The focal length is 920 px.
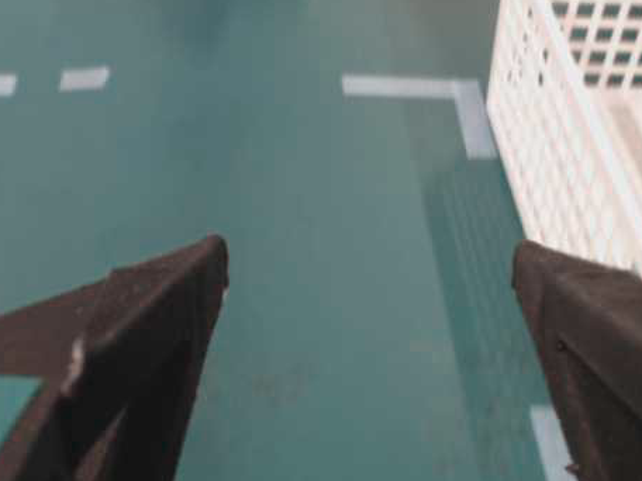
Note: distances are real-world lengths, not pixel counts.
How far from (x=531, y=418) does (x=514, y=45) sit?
199 mm

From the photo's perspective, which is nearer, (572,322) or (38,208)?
(572,322)

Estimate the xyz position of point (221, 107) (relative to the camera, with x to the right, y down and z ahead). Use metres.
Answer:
(-0.058, -0.079, 0.542)

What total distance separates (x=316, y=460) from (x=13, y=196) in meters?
0.216

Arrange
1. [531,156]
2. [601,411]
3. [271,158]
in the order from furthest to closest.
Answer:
1. [271,158]
2. [531,156]
3. [601,411]

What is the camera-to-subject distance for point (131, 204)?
0.481m

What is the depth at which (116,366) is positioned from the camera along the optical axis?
10.3 cm

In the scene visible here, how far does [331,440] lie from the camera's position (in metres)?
0.393

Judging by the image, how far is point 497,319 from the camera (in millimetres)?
445

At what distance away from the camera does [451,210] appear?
0.496 meters

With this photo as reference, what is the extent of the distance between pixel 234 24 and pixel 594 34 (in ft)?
0.755

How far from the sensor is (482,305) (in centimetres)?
45.1

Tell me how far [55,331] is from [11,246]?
37.2cm

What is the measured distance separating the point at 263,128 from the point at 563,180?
19.0cm

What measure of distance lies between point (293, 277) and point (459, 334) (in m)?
0.086

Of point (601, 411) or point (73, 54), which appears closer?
point (601, 411)

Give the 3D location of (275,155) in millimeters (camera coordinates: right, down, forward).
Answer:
(-26, -48, 516)

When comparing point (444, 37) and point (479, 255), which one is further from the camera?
point (444, 37)

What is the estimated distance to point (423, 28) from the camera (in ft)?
2.020

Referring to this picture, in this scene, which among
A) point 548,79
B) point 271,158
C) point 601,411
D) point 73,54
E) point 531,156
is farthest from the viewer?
point 73,54

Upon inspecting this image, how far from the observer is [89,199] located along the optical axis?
482 mm

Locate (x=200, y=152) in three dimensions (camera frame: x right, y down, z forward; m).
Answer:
(-0.067, -0.049, 0.513)

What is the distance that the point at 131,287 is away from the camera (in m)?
0.122
